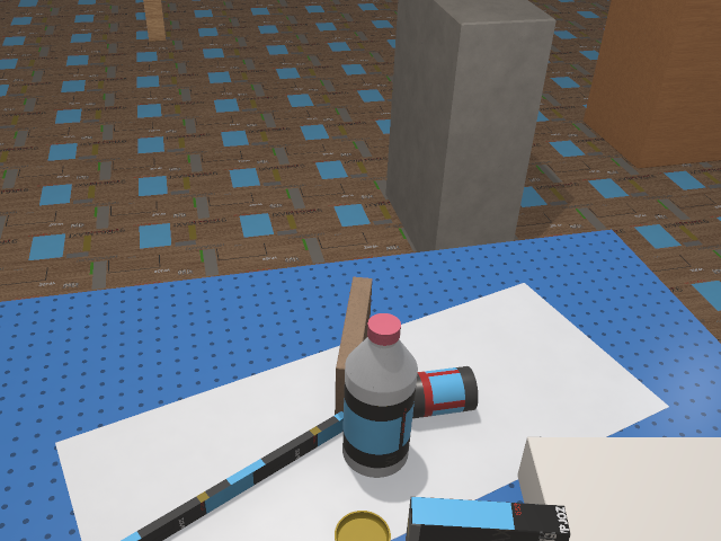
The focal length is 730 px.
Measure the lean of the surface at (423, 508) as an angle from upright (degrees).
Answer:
90°.
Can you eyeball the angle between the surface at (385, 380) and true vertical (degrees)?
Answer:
32°.
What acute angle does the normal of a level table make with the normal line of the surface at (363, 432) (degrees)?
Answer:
90°.
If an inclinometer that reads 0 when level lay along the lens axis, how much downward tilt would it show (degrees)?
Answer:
36°.
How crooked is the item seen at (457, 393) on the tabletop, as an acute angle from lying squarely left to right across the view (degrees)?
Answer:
12°.
